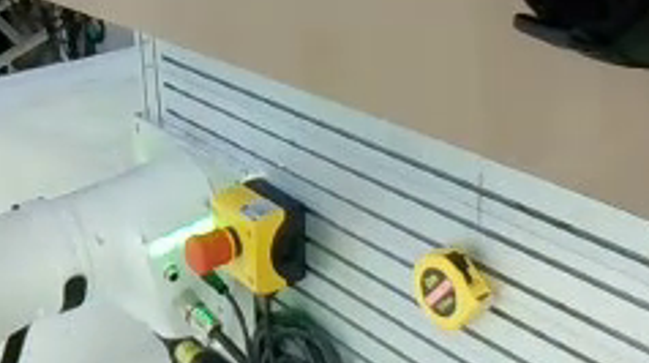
> the yellow tape measure broader than 20 mm
Write 1 for yes and 0 for no.
1
> How much distance separates the camera from the yellow tape measure? Use a full sentence.
Looking through the camera, the yellow tape measure is about 704 mm away.
